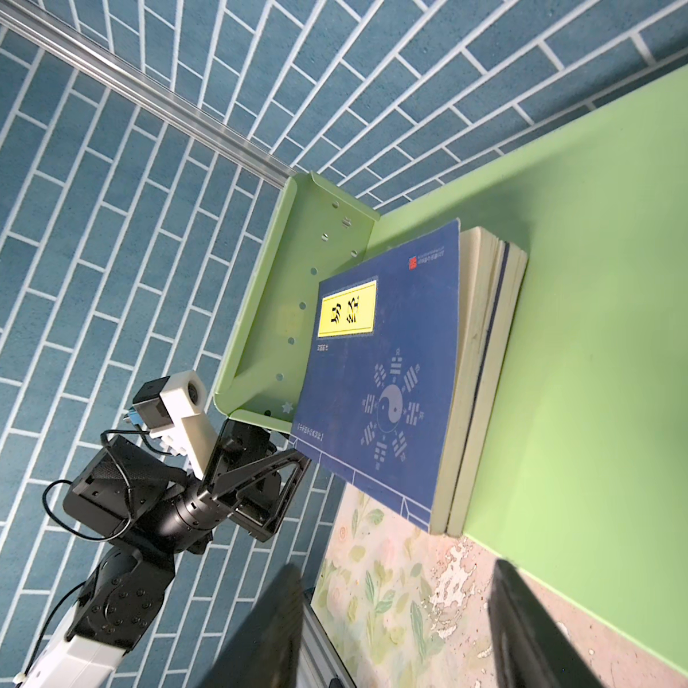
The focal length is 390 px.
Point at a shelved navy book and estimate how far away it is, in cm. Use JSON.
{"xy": [415, 313], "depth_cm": 20.1}
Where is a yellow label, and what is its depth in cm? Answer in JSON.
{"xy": [347, 313], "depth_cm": 27.4}
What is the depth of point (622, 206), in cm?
16.1
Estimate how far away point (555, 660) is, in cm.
6.2
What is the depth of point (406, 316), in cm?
20.7
